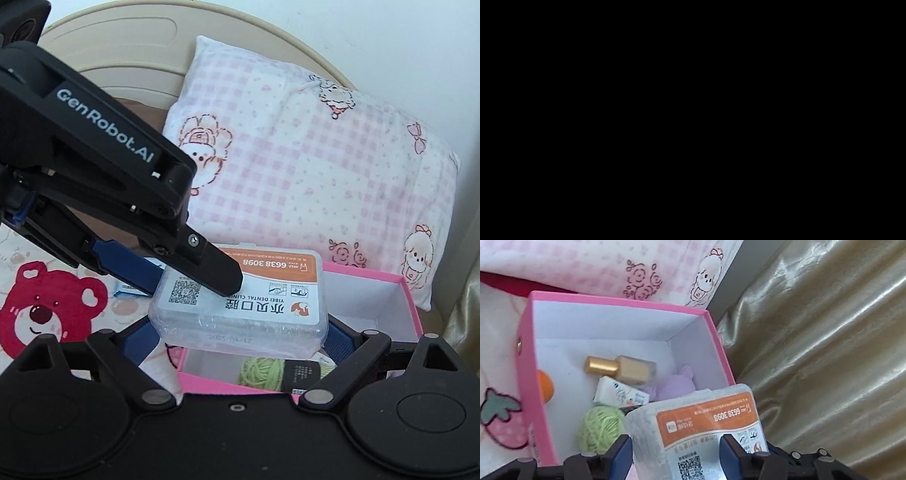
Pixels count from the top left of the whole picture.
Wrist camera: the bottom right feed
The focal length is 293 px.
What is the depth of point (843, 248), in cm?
61.0
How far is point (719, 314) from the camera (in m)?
1.034
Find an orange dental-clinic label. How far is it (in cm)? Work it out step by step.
Location: (703, 419)
Endpoints: (703, 402), (710, 431)
Apparent size = √((710 - 703)² + (431 - 402)²) = 30 px
Physical size ≈ 1.7 cm
Depth = focal length × physical size / apparent size = 293 × 1.7 / 30 = 16.6 cm
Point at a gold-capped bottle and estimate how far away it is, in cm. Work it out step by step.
Location: (620, 366)
Endpoints: (617, 380), (622, 355)
Apparent size = √((622 - 617)² + (380 - 355)²) = 25 px
Physical size ≈ 3.6 cm
Depth = focal length × physical size / apparent size = 293 × 3.6 / 25 = 42.2 cm
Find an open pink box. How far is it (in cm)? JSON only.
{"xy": [628, 310], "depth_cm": 39.4}
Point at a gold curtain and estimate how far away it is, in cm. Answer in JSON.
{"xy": [867, 327], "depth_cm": 62.0}
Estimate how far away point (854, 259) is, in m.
0.618
